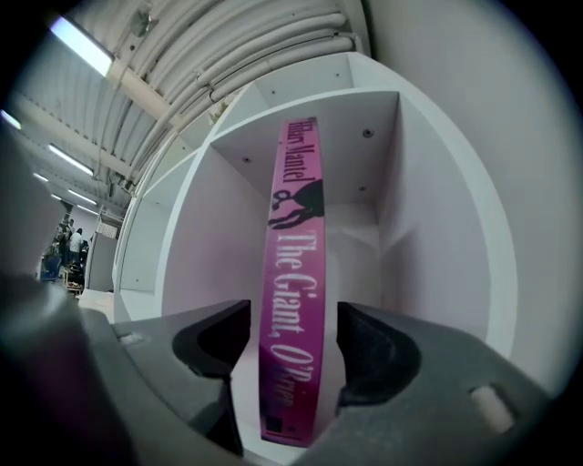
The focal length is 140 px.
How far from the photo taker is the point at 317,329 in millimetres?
56

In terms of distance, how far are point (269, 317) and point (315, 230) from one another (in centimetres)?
5.0

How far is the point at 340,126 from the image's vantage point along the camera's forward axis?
0.149 m

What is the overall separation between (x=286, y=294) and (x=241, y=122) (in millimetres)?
220

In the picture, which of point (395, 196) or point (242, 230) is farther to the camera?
point (242, 230)

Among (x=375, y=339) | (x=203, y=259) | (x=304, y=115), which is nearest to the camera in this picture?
(x=375, y=339)

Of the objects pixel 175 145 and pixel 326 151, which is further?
pixel 175 145

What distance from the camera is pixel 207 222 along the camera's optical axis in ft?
0.582

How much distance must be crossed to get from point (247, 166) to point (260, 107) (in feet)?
0.815

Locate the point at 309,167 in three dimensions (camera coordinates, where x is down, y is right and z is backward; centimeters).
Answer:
(-4.3, 1.1, -8.7)

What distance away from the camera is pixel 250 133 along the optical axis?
168 millimetres

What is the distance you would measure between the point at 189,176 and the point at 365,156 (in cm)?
26.8

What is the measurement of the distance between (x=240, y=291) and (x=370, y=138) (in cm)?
32.6

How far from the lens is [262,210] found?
31.6 cm

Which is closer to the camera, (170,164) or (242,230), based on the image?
(242,230)

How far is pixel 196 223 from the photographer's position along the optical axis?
160mm

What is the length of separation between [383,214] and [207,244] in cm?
30.9

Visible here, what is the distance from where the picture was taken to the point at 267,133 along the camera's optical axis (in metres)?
0.169

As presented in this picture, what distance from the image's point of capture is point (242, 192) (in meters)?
0.250

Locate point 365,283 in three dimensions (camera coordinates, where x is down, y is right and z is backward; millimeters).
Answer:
(109, 154, -259)

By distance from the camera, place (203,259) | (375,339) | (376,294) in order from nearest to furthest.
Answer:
1. (375,339)
2. (203,259)
3. (376,294)

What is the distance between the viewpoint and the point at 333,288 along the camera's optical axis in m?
0.278

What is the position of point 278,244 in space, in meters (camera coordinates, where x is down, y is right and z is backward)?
(0.007, -0.007, -0.073)
